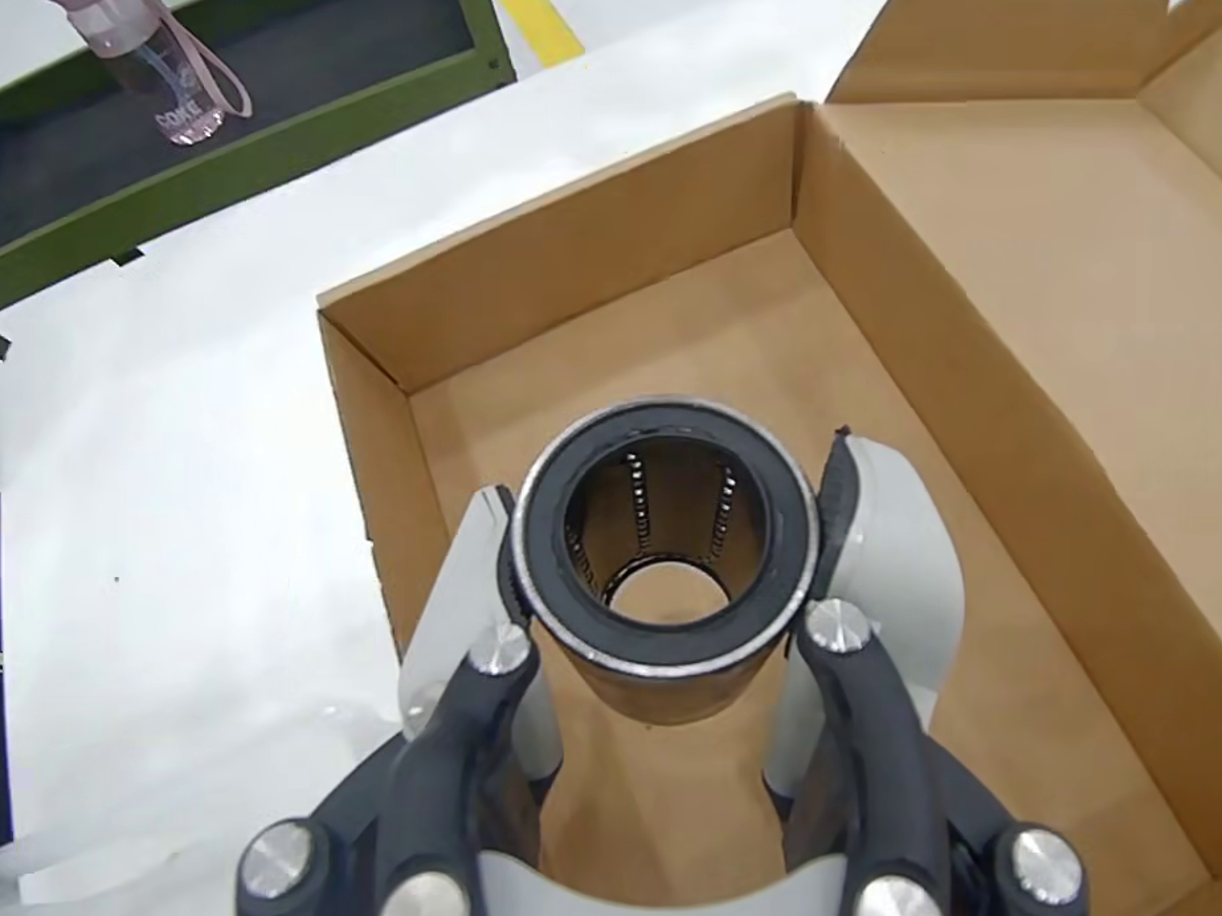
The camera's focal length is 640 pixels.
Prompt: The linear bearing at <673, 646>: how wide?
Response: About 5.1cm across.

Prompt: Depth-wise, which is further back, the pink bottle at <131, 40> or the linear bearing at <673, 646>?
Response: I think the pink bottle.

